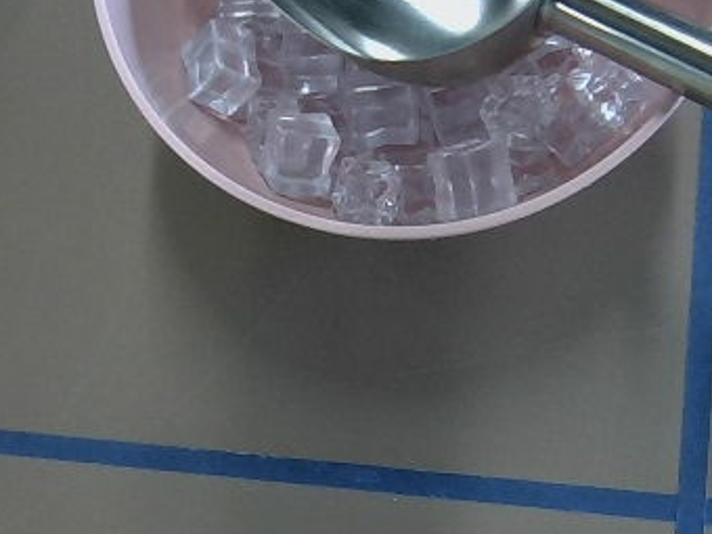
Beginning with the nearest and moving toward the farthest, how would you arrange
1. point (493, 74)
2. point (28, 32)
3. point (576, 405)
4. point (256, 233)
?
point (493, 74) → point (576, 405) → point (256, 233) → point (28, 32)

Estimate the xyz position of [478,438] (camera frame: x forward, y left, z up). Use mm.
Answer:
(367, -47, -66)

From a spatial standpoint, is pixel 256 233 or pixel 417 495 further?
pixel 256 233

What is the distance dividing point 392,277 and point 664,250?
4.12 inches

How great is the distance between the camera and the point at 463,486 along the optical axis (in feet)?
1.20

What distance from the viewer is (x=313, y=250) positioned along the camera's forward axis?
387mm

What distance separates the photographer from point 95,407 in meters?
0.39

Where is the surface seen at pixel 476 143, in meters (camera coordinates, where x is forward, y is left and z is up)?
(0.329, -0.041, 0.041)

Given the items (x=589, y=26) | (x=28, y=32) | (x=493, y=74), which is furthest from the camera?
(x=28, y=32)

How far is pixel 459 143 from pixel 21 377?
0.20m

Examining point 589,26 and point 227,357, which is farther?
point 227,357

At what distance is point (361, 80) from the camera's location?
0.34 m

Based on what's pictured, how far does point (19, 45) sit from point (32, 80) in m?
0.02

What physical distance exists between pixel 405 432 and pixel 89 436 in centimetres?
12.7

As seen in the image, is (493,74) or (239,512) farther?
(239,512)

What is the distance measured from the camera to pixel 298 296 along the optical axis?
384 millimetres

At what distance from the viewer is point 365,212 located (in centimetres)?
33.2

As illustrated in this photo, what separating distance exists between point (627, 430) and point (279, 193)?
6.17 inches

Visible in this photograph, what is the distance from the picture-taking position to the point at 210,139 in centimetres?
32.8

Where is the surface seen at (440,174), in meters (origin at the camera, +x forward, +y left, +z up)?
(0.330, -0.029, 0.031)

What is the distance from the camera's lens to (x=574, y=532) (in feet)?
1.17

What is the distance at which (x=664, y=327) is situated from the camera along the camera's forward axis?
14.38 inches

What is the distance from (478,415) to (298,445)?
0.07 meters
